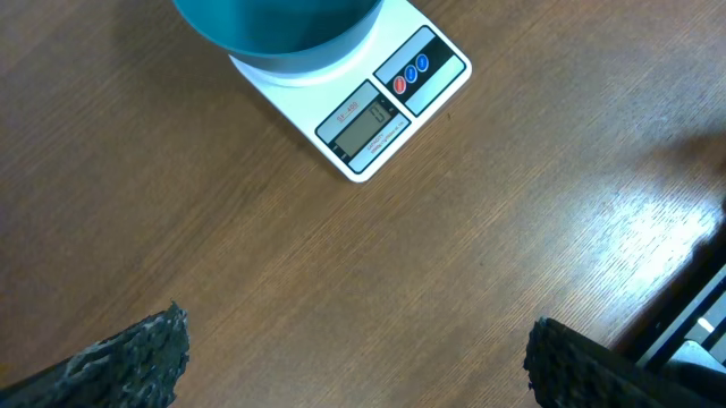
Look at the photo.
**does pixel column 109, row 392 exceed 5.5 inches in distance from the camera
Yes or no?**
no

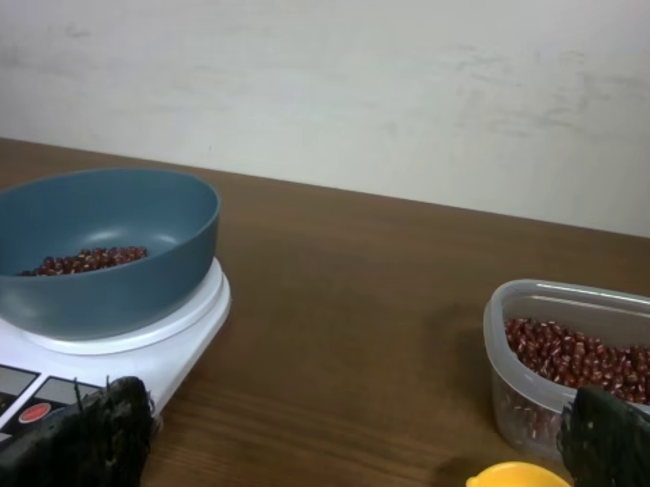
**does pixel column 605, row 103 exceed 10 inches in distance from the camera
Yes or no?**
yes

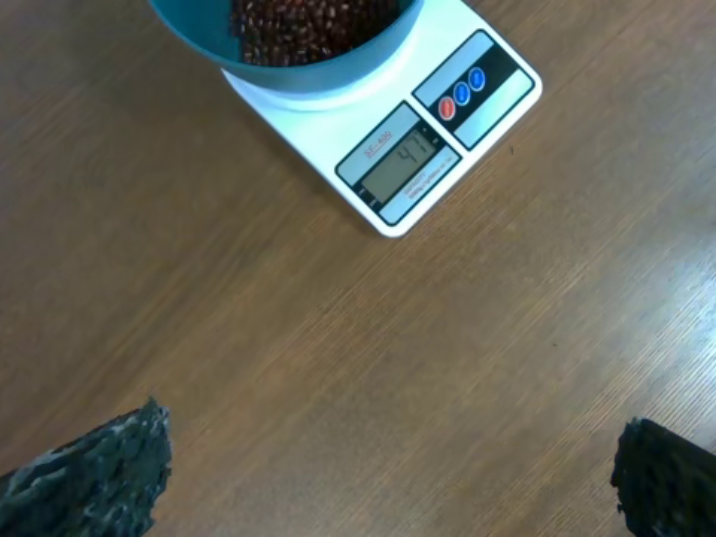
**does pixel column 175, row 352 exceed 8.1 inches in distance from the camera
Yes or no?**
yes

